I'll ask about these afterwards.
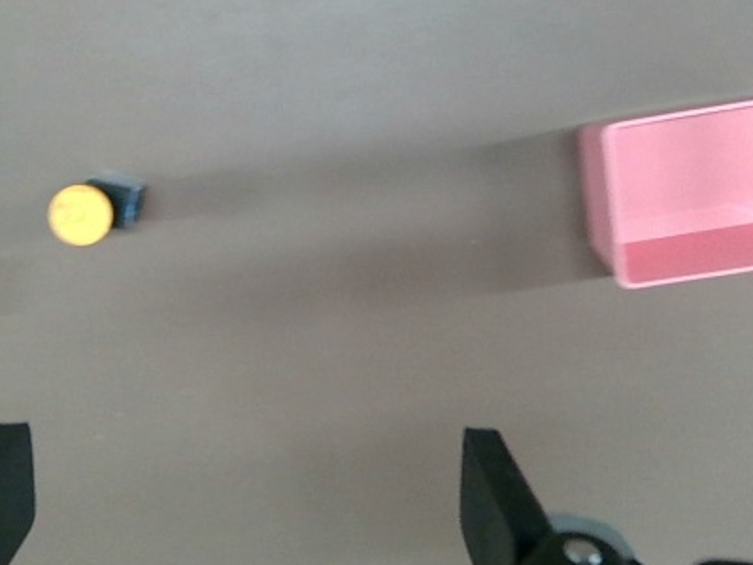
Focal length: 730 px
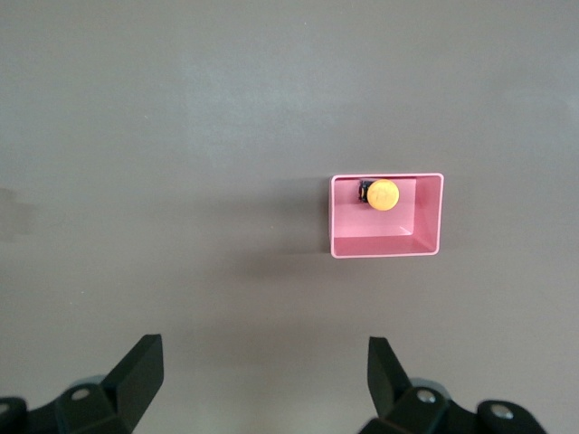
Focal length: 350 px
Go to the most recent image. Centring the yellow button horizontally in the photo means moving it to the left.
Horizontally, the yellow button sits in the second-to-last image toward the left.
